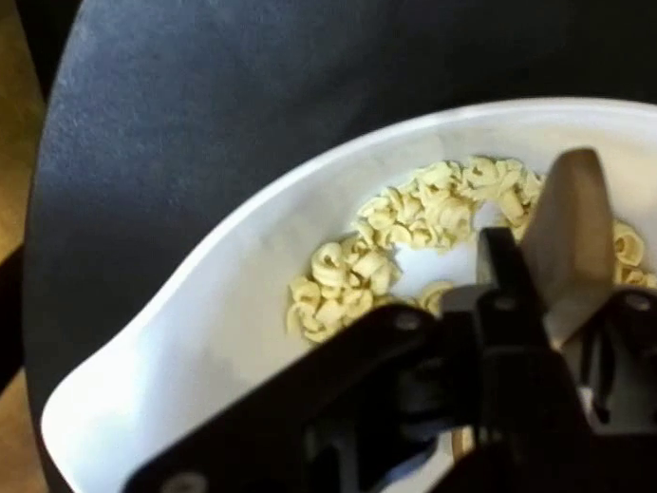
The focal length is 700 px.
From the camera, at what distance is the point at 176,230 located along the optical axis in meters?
0.398

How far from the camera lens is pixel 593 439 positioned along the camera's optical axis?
0.278 feet

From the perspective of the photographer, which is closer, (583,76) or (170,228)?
(583,76)

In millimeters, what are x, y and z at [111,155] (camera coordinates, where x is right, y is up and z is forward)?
(-114, 49, 384)

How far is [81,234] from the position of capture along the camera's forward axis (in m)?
0.402

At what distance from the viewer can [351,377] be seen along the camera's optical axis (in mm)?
107

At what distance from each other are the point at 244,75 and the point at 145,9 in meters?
0.057

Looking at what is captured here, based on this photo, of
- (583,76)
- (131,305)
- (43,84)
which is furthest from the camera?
(43,84)

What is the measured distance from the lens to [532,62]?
13.80 inches

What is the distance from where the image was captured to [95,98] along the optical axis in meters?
0.373

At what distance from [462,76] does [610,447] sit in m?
0.292

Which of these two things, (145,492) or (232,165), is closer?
(145,492)

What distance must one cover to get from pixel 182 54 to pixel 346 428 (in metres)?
0.297

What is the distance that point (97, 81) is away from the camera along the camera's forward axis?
1.214 ft

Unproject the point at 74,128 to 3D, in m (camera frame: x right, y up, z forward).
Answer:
(-0.131, 0.062, 0.380)

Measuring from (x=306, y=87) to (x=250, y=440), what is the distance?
289mm

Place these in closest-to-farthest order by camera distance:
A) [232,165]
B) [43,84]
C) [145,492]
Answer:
[145,492] < [232,165] < [43,84]

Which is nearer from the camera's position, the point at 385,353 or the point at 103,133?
the point at 385,353

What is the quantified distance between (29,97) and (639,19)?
40.85 inches

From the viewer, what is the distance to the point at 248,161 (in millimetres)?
380

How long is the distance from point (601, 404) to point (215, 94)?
28.4cm

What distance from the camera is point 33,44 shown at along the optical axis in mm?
1066

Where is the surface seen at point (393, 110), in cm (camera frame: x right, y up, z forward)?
(3.5, 7.2, 36.5)
